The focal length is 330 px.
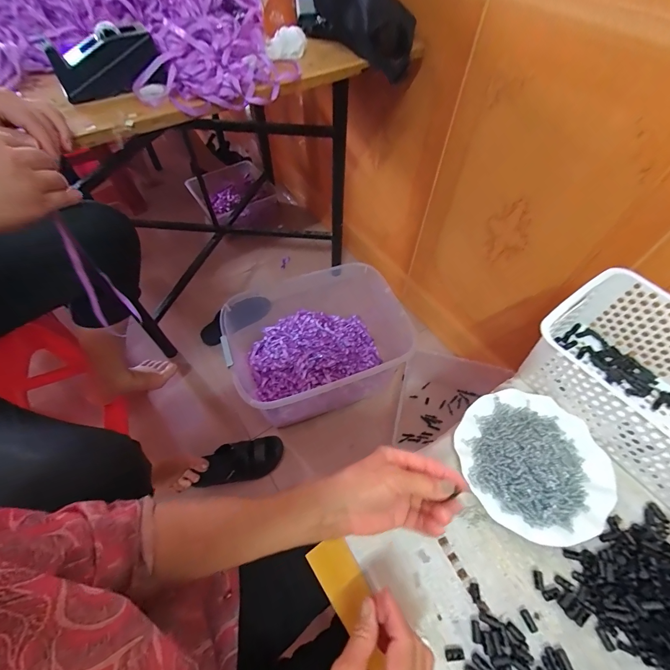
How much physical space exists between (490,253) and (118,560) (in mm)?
859

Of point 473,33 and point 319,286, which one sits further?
point 319,286

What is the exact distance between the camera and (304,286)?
1.200m

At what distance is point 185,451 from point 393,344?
0.759m

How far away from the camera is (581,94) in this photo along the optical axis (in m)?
0.518

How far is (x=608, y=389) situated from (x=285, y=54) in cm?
72.4

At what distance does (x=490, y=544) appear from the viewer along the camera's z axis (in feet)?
1.298

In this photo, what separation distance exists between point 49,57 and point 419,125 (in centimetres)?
67.5

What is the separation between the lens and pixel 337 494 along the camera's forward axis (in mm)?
324

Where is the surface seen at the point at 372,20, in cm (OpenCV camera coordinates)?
(6.7, -57.3, 60.7)

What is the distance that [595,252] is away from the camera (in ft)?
1.972

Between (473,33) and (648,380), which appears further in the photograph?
(473,33)

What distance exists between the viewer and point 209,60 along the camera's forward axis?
1.690 ft

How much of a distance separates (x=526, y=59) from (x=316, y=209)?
98.5 cm

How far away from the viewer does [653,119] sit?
0.460 m

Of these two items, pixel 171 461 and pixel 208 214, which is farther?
pixel 208 214

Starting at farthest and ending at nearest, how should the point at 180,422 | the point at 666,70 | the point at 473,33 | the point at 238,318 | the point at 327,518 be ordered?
the point at 238,318 → the point at 180,422 → the point at 473,33 → the point at 666,70 → the point at 327,518

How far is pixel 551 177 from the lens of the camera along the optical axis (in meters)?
0.616

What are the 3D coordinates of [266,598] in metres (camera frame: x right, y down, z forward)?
(-0.145, 0.557, 0.701)

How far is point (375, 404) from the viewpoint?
1.002 m

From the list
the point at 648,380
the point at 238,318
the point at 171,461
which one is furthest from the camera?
the point at 238,318

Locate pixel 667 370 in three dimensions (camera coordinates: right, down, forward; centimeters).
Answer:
(49.2, 5.3, 49.6)

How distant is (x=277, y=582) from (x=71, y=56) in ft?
3.264
